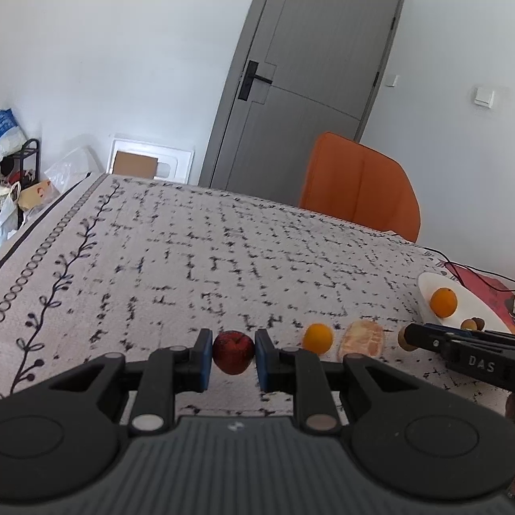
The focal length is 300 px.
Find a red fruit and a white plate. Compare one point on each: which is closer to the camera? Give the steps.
Red fruit: at (232, 351), depth ≈ 12.8 cm
White plate: at (471, 306), depth ≈ 33.9 cm
Depths: 12.8 < 33.9
Closer: red fruit
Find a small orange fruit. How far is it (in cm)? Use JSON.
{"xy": [444, 299], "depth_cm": 31.3}
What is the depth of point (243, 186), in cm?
171.0
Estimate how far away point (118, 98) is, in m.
1.326
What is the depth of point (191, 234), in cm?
32.5
